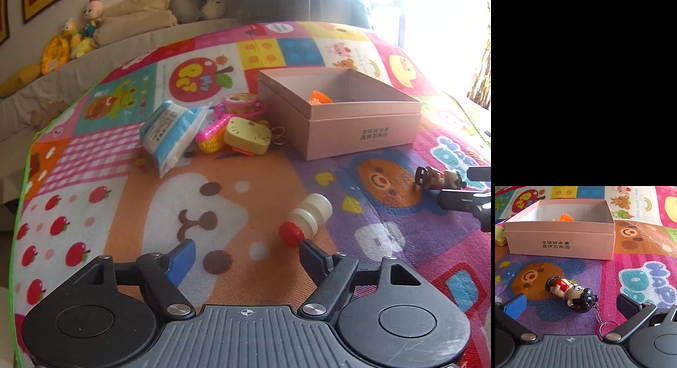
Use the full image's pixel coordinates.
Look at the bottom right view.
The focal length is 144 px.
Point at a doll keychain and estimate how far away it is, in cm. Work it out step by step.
Pixel: (572, 294)
Endpoints: (576, 311), (592, 291)
Size in the image = √((592 − 576)² + (311 − 291)²) = 26 px
Real size ≈ 2.8 cm
Depth = focal length × real size ÷ size in the image = 144 × 2.8 ÷ 26 = 15.5 cm
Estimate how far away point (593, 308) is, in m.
0.169
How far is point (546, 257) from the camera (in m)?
0.264
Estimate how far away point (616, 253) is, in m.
0.263
